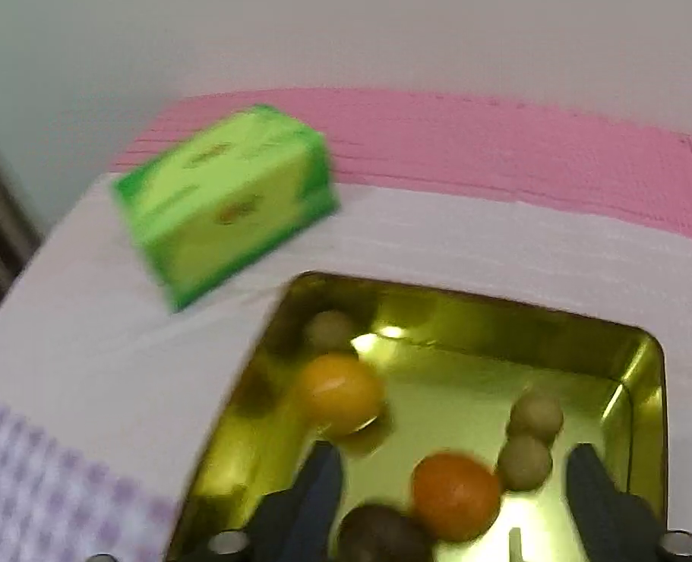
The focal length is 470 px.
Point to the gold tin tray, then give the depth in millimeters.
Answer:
(640, 362), 175 millimeters

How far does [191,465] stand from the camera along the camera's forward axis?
0.718ft

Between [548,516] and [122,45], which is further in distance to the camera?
[122,45]

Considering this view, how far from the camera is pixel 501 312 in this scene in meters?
0.194

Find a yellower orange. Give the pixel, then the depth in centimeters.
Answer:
[340,393], 19.7 centimeters

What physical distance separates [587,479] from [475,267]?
19.6cm

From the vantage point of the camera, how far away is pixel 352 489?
19.7 cm

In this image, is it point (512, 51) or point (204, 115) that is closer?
point (512, 51)

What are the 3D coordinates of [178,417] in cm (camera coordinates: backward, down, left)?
(-23.9, 7.1, 9.5)

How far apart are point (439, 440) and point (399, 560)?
0.067 meters

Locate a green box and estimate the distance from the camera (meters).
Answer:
[221,202], 0.268 meters

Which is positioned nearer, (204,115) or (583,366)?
(583,366)

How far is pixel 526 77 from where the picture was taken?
1.222 ft

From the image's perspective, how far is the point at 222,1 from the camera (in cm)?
41.9

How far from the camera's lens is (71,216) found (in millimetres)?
409

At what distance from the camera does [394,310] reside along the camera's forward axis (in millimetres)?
222

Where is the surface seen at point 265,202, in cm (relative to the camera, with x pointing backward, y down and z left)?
(-28.6, -4.9, 5.1)

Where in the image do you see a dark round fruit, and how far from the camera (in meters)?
[386, 547], 0.152 meters

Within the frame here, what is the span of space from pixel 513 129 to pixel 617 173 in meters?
0.096

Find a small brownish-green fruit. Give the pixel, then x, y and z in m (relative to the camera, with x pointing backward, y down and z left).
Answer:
(523,461), at (-0.171, 0.074, -0.071)

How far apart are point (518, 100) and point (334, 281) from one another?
29.0cm

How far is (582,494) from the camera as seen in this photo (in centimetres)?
8.4
